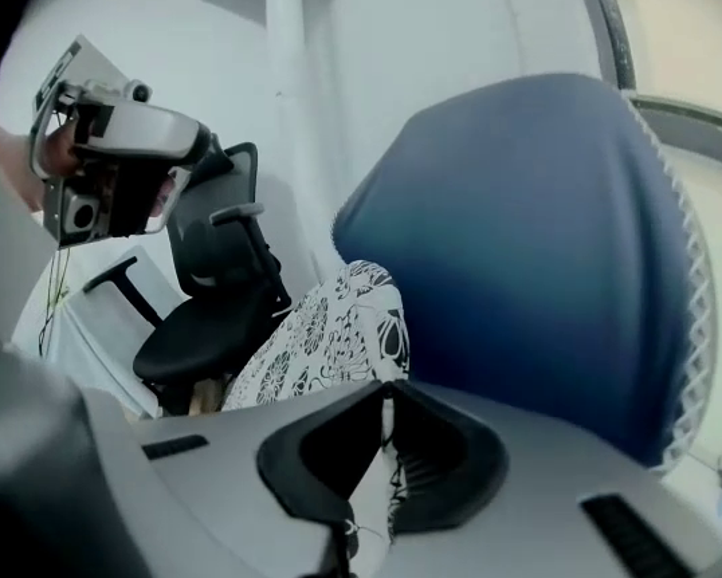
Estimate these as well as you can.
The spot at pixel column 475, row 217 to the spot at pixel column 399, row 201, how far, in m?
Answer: 0.119 m
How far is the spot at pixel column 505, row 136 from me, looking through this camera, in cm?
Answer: 11.5 cm
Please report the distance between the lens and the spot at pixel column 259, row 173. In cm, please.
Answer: 89.1 cm
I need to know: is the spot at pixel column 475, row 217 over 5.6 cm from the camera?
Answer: yes
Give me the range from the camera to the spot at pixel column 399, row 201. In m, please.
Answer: 0.237 m
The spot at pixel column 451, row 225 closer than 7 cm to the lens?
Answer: no
